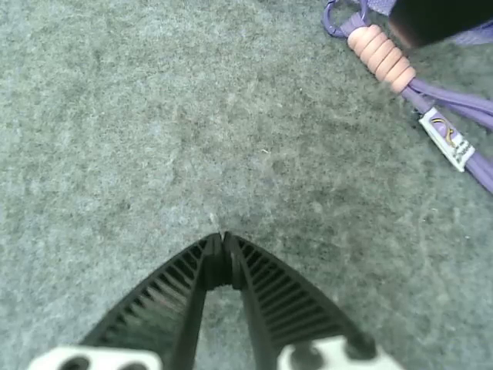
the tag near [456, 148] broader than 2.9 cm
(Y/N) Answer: N
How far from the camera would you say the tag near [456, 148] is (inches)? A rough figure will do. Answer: 7 in
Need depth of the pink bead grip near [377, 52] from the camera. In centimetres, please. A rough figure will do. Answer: 18 cm
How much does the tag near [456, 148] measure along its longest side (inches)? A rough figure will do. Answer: 1 in
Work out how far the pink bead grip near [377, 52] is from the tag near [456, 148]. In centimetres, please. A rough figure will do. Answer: 6 cm
